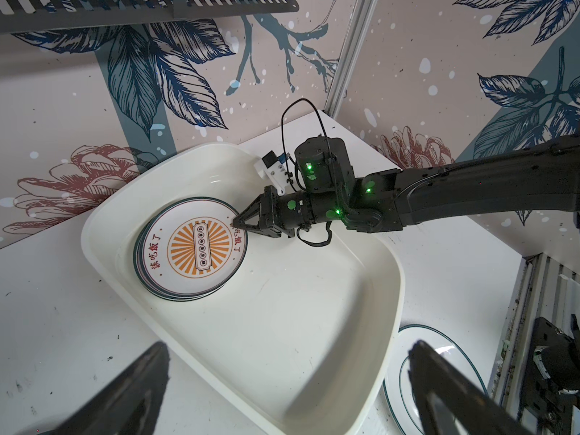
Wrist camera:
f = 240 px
- Of pixel <504, 75> and pixel <427, 193>, which one is farther from the camera?
= pixel <504, 75>
- What's the camera's distance to pixel <132, 410>? Give it in millimetres. A rough figure will do. Digits only.
= 75
- what is distance of pixel <46, 207> to the camera
Give it in millimetres. A rough figure will do. Digits only.
= 421
- Depth ordering question: pixel <161, 159> in front of pixel <373, 53> relative to the camera?
= yes
- Along the viewing direction, how far away is pixel <492, 19>? Give it in millimetres. A rough figure will do. Digits only.
= 505
- Kindly provide the distance between pixel <504, 75> and pixel <427, 193>. Give it in millimetres. A rough figure will do. Digits only.
= 464
